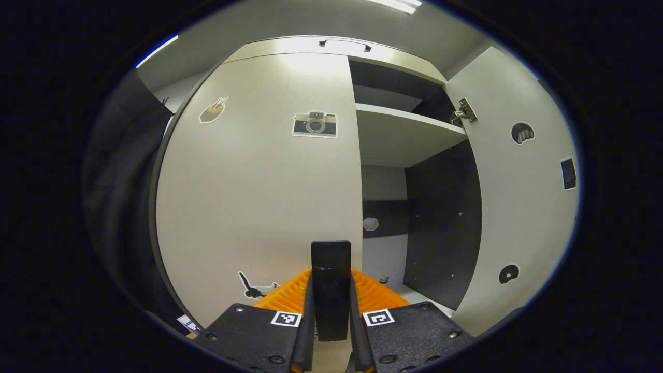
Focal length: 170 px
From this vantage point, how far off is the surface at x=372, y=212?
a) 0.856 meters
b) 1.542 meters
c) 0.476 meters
c
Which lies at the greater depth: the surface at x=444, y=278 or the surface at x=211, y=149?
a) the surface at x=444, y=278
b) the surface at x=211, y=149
a
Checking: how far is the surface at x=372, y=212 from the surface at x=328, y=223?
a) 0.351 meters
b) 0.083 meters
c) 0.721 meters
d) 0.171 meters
a
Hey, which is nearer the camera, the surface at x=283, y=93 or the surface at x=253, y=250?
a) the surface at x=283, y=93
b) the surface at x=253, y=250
b
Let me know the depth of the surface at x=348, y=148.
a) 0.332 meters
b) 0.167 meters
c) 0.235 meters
b
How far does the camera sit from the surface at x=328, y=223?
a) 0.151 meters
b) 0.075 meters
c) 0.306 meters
a
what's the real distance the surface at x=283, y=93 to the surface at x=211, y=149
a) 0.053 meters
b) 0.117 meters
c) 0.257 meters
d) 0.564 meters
b
